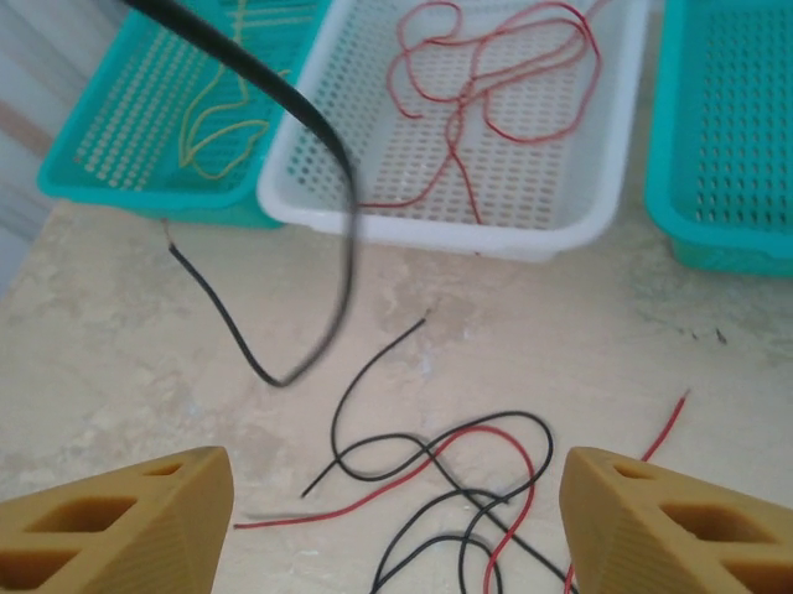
Which way should the teal basket at pixel x=720, y=170 slide to get closer to the centre of the photo, right or left? Return JSON. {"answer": "left"}
After turning this image 90 degrees to the left, is the white basket at pixel x=547, y=197 in the bottom or top half? Return JSON. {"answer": "top"}
